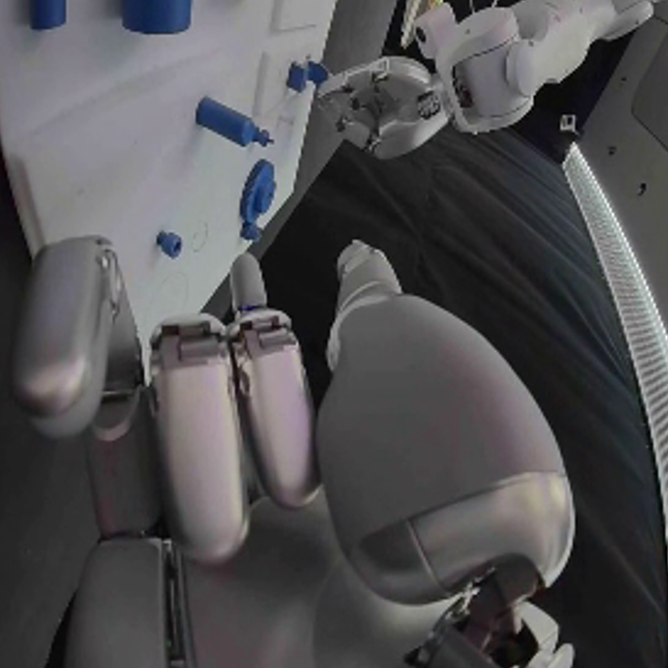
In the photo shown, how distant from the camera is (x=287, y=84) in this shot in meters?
0.301

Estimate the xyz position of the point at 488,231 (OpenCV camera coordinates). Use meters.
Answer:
(0.674, -0.350, 1.321)

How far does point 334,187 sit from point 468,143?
1.138 meters

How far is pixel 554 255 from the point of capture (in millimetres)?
1468

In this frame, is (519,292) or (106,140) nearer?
(106,140)

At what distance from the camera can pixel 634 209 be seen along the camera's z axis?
1.454 meters

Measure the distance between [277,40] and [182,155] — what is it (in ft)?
0.464

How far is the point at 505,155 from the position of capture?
6.344 feet

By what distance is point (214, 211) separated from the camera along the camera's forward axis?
284mm

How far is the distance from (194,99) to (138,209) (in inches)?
2.57

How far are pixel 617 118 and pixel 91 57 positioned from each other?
302.4 centimetres

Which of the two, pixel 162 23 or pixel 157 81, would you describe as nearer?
pixel 162 23

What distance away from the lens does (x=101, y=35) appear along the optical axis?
10.2 cm

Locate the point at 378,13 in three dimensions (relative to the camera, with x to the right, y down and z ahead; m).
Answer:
(0.084, -0.497, 0.517)

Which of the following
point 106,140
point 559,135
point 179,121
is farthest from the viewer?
point 559,135

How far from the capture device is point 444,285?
1.044m

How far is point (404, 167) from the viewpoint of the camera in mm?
1311

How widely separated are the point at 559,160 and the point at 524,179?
107.8 centimetres

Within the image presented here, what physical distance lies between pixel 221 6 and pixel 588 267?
2.113 meters

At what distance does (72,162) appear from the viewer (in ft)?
0.364

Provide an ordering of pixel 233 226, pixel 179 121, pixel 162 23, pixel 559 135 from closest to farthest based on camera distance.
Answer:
1. pixel 162 23
2. pixel 179 121
3. pixel 233 226
4. pixel 559 135

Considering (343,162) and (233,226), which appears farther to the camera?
(343,162)

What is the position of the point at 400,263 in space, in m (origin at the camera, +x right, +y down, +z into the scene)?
(0.205, -0.175, 1.004)
